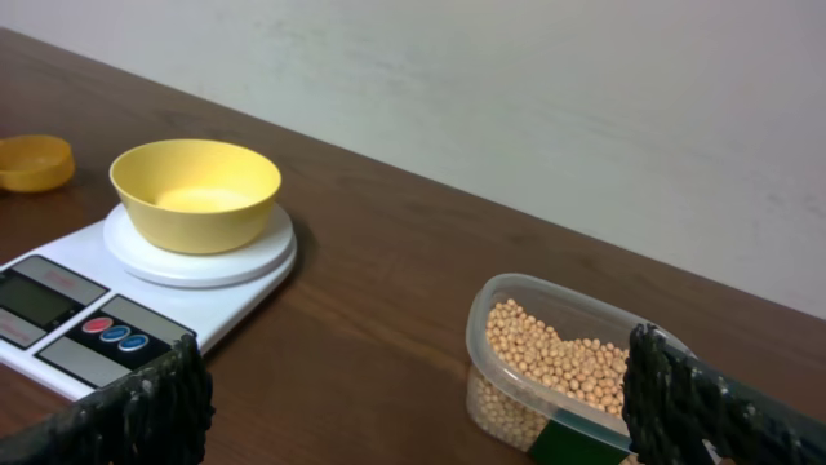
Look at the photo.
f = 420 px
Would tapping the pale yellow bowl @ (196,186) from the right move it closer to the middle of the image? No
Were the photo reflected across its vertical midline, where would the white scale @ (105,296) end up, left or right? Right
